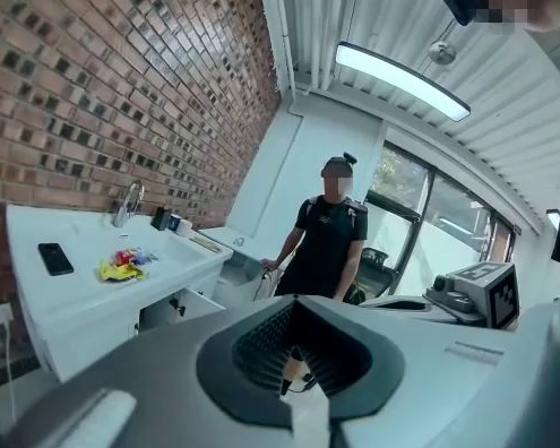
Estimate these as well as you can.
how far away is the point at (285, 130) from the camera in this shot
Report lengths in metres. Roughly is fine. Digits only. 1.97
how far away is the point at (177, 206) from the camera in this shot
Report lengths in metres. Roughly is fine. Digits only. 1.14
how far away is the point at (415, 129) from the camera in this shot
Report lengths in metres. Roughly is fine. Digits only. 1.62
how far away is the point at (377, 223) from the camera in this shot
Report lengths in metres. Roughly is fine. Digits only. 2.12
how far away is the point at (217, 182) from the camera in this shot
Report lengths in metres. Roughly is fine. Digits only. 1.53
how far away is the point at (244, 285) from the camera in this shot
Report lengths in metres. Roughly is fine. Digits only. 1.47
